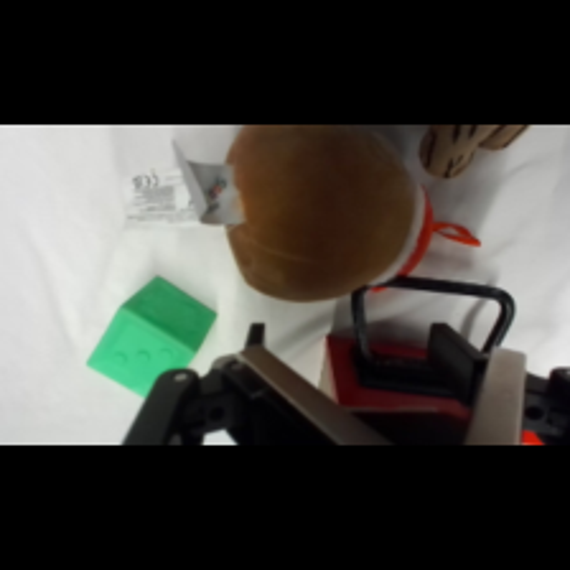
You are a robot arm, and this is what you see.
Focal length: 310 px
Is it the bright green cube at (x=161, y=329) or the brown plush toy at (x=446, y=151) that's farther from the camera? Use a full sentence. Comparing the bright green cube at (x=161, y=329) with the brown plush toy at (x=446, y=151), the object at greater depth is the bright green cube.
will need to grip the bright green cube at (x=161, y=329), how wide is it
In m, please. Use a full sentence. The bright green cube at (x=161, y=329) is approximately 0.053 m in width.
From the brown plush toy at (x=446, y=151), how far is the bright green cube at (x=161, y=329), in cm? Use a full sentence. The 3D distance between the brown plush toy at (x=446, y=151) and the bright green cube at (x=161, y=329) comes to 19.4 cm.
